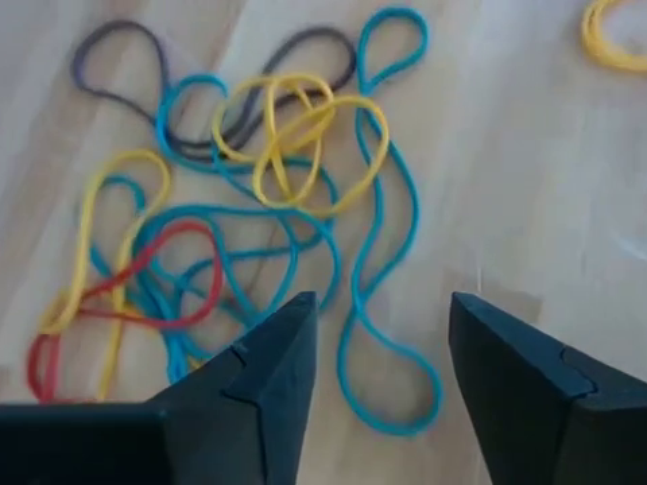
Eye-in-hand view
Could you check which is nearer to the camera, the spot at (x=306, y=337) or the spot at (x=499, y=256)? The spot at (x=306, y=337).
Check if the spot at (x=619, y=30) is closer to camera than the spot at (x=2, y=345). Yes.
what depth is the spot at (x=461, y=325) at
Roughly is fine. 10 centimetres.
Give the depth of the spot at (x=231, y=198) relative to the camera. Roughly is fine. 16 centimetres.
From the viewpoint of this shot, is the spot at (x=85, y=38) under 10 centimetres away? No.
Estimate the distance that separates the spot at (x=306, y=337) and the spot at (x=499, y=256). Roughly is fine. 7 centimetres.
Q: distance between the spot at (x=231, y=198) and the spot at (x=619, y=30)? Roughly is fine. 14 centimetres.
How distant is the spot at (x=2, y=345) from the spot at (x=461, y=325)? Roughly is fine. 16 centimetres.
